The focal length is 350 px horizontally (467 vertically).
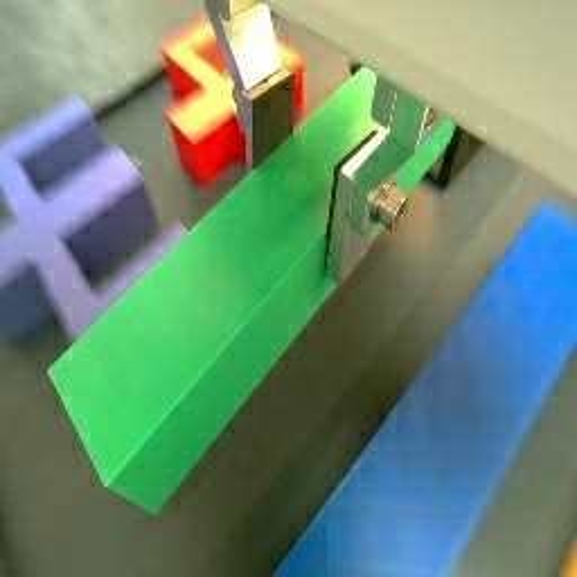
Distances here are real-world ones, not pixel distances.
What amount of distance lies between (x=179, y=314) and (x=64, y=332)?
4.97 inches

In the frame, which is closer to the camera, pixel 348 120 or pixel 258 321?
pixel 258 321

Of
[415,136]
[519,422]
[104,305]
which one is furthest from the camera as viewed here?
[104,305]

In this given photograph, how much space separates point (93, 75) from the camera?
28.1cm

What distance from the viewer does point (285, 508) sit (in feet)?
0.50

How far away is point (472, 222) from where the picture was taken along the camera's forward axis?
22.0 centimetres

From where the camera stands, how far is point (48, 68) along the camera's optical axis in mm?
268

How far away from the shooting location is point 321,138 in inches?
5.69

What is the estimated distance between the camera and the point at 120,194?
0.20m

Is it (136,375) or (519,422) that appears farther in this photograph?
(519,422)

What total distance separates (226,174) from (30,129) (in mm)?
133

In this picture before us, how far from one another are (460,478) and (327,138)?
10.7 cm

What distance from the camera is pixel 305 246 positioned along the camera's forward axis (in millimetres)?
124

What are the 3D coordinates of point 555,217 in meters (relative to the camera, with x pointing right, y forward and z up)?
(0.133, 0.170, 0.027)

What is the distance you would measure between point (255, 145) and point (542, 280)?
13.2 cm

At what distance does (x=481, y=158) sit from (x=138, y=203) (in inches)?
9.11

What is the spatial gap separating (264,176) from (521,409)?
0.382 feet

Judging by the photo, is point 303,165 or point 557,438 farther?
point 557,438

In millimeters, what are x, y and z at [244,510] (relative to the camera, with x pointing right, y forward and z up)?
(-16, 153, -72)

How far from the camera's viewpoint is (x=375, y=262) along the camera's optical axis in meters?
0.21

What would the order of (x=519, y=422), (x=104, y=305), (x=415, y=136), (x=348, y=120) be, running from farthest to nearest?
(x=104, y=305)
(x=348, y=120)
(x=519, y=422)
(x=415, y=136)

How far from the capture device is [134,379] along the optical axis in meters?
0.10

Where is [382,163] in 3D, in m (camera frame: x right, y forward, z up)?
(0.030, 0.106, 0.029)
